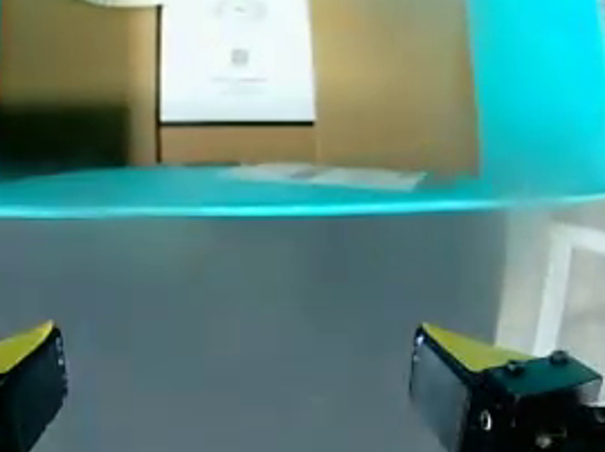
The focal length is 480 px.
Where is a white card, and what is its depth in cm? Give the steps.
Position in the image: (232, 34)
Edge pixels: (160, 48), (311, 48)
Size in pixels = 311 - 160 = 151 px
Actual size: about 11.3 cm
Distance = focal length * actual size / size in pixels = 480 * 11.3 / 151 = 35.9 cm
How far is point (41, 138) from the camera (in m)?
0.34
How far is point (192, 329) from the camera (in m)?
0.35
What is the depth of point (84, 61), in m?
0.34
